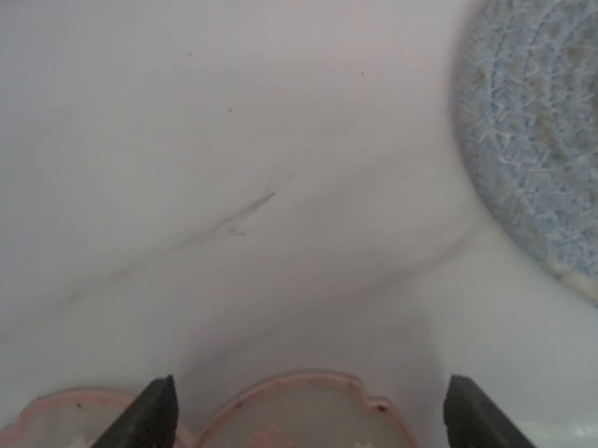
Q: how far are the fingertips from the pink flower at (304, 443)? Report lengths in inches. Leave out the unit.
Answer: 0.6
